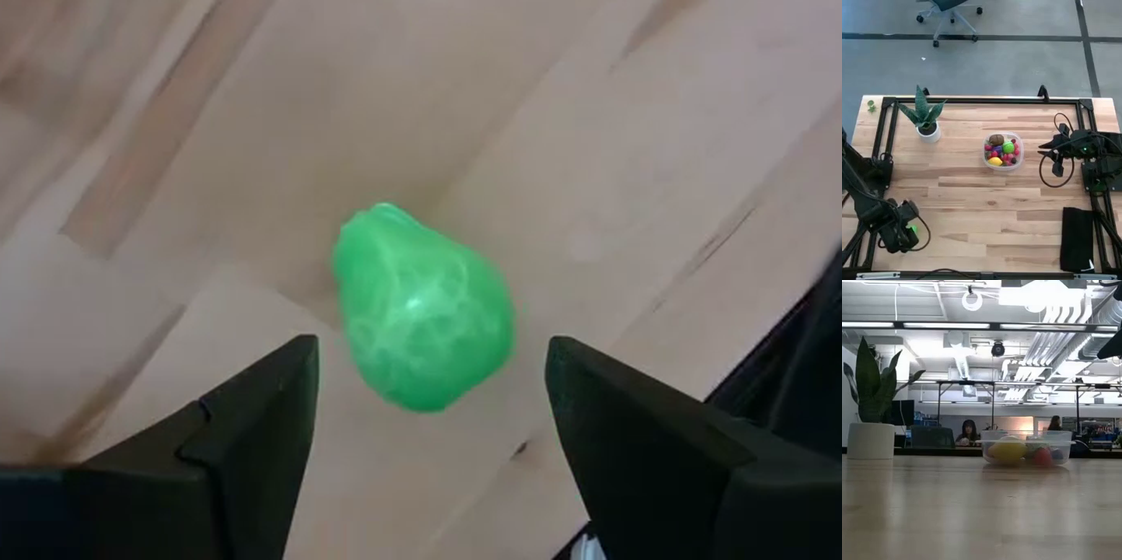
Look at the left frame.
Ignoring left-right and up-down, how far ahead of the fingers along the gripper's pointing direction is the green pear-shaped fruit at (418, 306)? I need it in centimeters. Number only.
1.9
